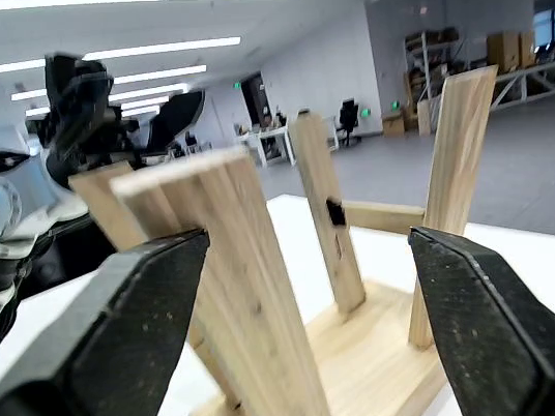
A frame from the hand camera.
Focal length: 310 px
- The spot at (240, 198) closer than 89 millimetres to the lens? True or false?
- False
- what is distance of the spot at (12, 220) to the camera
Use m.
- 0.281 metres
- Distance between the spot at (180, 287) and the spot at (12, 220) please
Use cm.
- 28.0 centimetres
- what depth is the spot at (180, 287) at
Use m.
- 0.083 metres
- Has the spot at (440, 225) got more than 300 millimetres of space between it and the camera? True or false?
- False
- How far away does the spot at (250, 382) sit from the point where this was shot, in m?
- 0.138 metres
